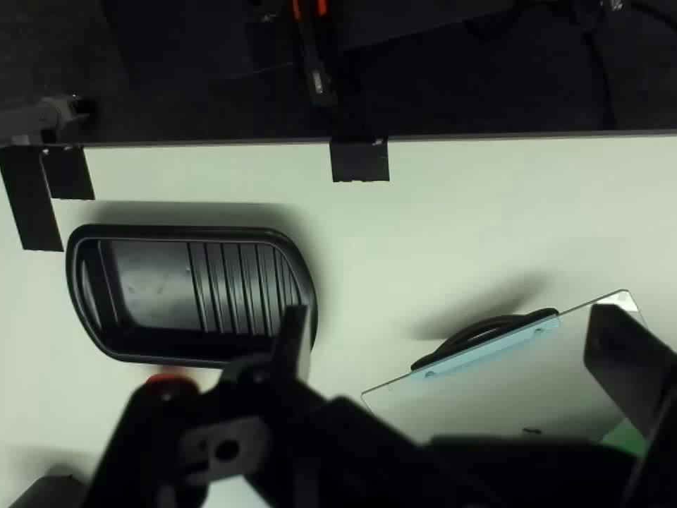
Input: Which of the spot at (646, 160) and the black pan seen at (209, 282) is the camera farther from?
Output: the black pan seen at (209, 282)
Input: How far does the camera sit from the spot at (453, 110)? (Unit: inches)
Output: 45.6 in
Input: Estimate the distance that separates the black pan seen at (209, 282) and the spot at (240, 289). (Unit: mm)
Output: 35 mm
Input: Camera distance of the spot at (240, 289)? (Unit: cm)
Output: 52.4 cm
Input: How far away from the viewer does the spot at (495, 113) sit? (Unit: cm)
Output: 114.2 cm
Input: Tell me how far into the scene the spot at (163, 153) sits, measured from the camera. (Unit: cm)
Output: 48.6 cm
